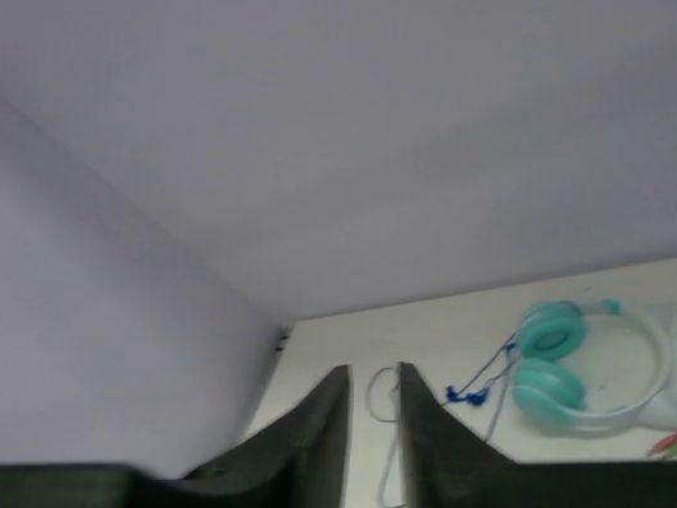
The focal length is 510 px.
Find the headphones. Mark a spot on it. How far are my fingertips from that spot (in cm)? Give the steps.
Where the fingertips would meet: at (374, 374), depth ≈ 14.9 cm
Headphones: at (549, 391), depth ≈ 57.3 cm
Forward = object depth − fingertip depth = 57.3 − 14.9 = 42.4 cm
Right of the fingertips ≈ 18.4 cm
Down from the fingertips ≈ 7.4 cm
Straight-line distance = √(forward² + right² + down²) = √(42.4² + 18.4² + 7.4²) = 46.8 cm
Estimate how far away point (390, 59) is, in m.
0.56
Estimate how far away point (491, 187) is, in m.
0.66
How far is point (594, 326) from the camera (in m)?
0.67
